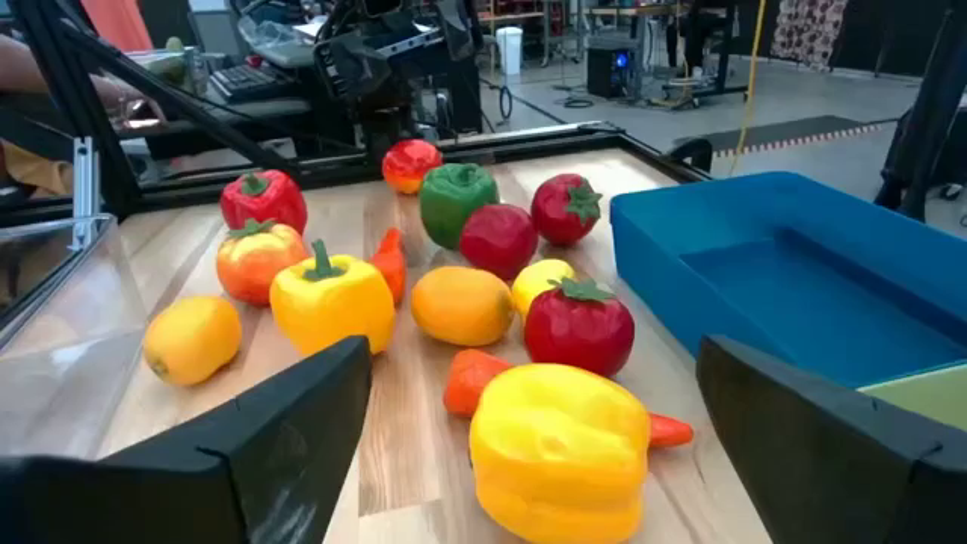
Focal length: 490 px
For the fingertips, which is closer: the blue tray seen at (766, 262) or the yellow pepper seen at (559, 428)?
the yellow pepper

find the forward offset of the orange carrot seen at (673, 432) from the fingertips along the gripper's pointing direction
5 inches

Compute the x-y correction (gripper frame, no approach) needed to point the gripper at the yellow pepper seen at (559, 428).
1 inch to the right, then 3 inches down

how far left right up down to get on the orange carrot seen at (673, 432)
3 inches to the right, then 5 inches down

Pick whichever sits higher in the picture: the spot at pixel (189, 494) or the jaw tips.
the jaw tips

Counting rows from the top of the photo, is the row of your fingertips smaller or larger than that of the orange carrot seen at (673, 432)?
smaller

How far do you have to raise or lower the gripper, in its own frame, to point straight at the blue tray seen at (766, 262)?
3 inches down

